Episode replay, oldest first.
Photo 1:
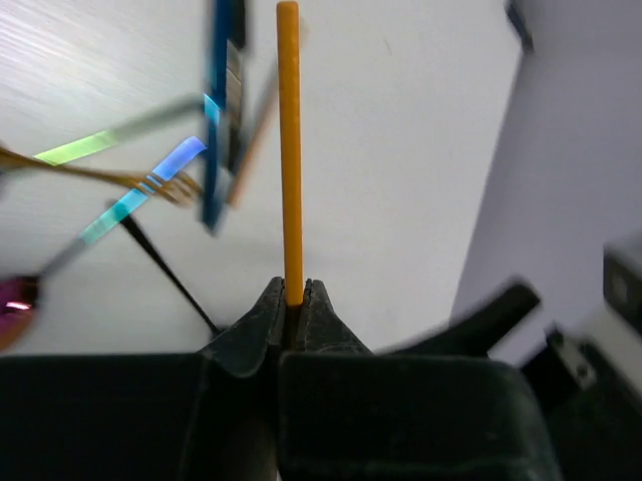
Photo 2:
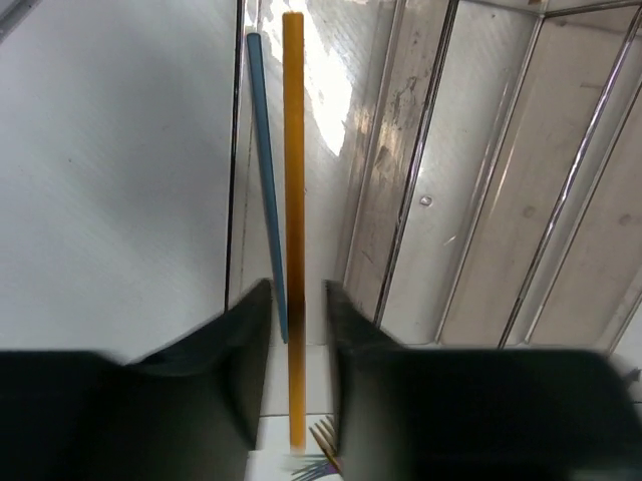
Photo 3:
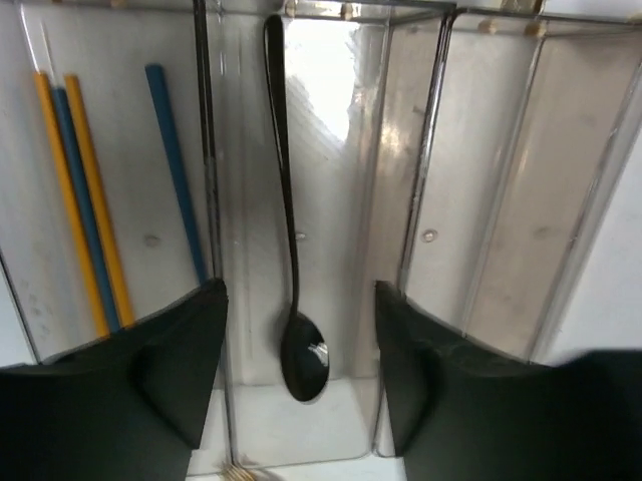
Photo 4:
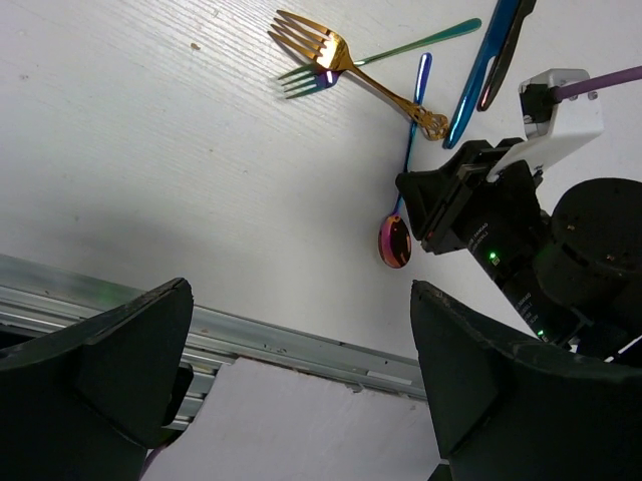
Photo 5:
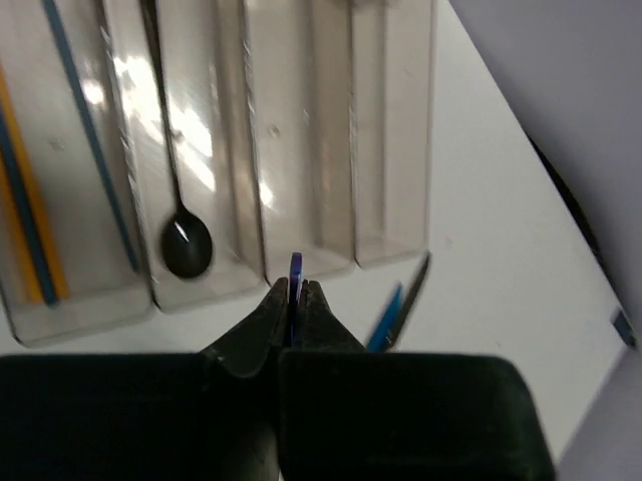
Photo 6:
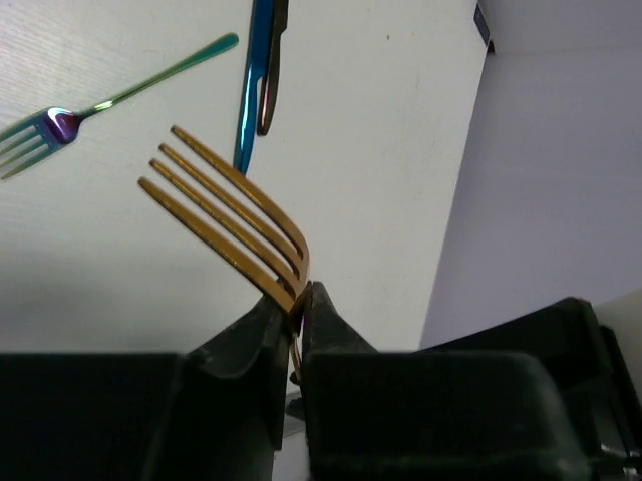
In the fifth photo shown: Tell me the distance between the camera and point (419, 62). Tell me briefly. 39.4cm, roughly.
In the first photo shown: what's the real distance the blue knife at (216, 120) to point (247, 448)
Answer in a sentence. It comes to 30.9cm.
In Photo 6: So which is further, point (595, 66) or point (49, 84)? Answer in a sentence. It's point (595, 66).
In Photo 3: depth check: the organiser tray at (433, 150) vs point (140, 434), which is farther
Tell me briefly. The organiser tray at (433, 150), by depth.
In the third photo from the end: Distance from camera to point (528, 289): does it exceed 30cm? No
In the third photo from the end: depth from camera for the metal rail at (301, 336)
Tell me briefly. 42.9cm from the camera.
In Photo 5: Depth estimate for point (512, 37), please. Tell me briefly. About 39.2cm.
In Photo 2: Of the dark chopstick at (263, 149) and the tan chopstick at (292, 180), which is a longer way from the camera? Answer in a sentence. The dark chopstick lies farther out.
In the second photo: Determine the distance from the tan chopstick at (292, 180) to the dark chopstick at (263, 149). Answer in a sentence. That's roughly 9.1cm.
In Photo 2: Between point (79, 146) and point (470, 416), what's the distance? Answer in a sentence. It comes to 22.3cm.
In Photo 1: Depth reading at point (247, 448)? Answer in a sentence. I'd estimate 6.5cm.
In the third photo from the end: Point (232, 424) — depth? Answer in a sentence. It's about 42.7cm away.
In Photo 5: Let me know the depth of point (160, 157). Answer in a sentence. It's roughly 29.6cm from the lens.
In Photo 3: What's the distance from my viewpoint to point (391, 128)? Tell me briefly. 20.2cm from the camera.
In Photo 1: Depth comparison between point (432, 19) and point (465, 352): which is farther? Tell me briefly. Looks like point (432, 19).
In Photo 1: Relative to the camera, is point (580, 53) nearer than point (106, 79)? No
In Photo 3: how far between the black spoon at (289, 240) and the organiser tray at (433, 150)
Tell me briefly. About 9.2cm apart.
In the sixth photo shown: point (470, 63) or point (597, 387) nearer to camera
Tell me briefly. Point (597, 387).
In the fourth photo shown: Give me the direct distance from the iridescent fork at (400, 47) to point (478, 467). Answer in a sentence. That's roughly 35.6cm.
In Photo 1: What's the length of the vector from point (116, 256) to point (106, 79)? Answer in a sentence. They're about 12.7cm apart.
